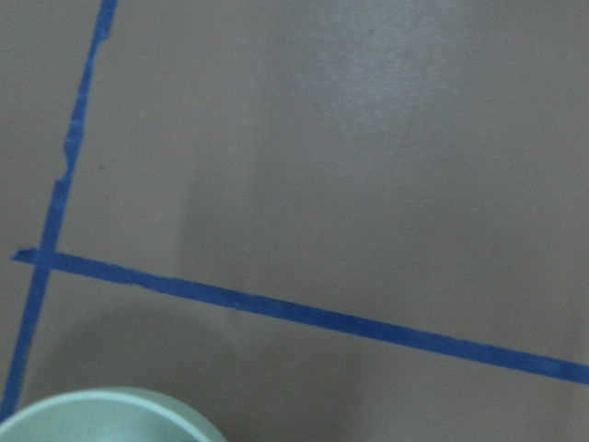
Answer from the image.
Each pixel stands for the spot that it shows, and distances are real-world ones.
**Question:** Measure how far the point at <176, 83> and the point at <348, 26> are from each other.
**Answer:** 4.1 in.

**Question:** Estimate how far from the lens the point at <348, 26> is.
**Answer:** 9.7 in.

**Question:** From the camera, how far is the point at <286, 277>?
**Answer:** 9.2 in.

